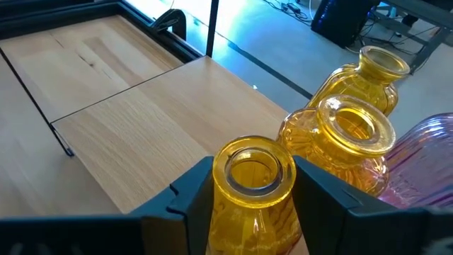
If the ribbed pink vase at (x=420, y=156) is tapped gently on its left side as the camera sees it, so it shifts a bit, are the amber vase at (x=338, y=134) and the ribbed pink vase at (x=420, y=156) further apart or closer together afterwards? Answer in JSON.
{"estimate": "further apart"}
Claim one: the ribbed pink vase at (x=420, y=156) sits left of the yellow vase at (x=255, y=227). Claim two: the ribbed pink vase at (x=420, y=156) sits right of the yellow vase at (x=255, y=227). Which claim is false, the first claim or the second claim? Answer in JSON.
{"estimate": "the first claim"}
If you numbered the yellow vase at (x=255, y=227) and the amber vase at (x=338, y=134) from right to left, which would get number 1: the amber vase at (x=338, y=134) or the yellow vase at (x=255, y=227)? Answer in JSON.
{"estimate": "the amber vase"}
If the photo were rotated 90 degrees clockwise, which would be further right: the amber vase at (x=338, y=134) or the yellow vase at (x=255, y=227)? Answer in JSON.
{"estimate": "the amber vase"}
If someone wrongly assumed the ribbed pink vase at (x=420, y=156) and the yellow vase at (x=255, y=227) were equally far from the camera, would they overestimate or underestimate how big the yellow vase at (x=255, y=227) is compared with the ribbed pink vase at (x=420, y=156)? Answer in JSON.
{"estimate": "overestimate"}
